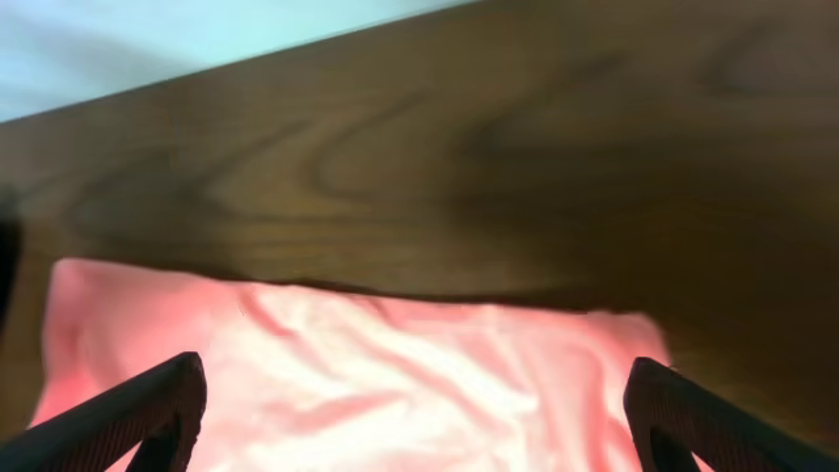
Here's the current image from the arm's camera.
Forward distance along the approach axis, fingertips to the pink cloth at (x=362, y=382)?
4.1 in.

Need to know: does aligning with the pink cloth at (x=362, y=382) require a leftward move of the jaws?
Yes.

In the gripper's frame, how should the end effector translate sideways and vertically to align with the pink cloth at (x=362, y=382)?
Left: 1.2 in, down: 3.8 in.

